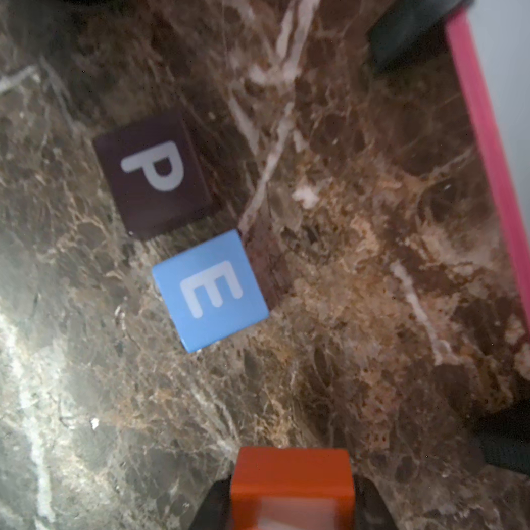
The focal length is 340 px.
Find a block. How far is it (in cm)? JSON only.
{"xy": [204, 281], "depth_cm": 11.2}
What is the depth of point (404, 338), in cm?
13.4
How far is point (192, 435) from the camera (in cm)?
13.1
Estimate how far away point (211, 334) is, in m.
0.114
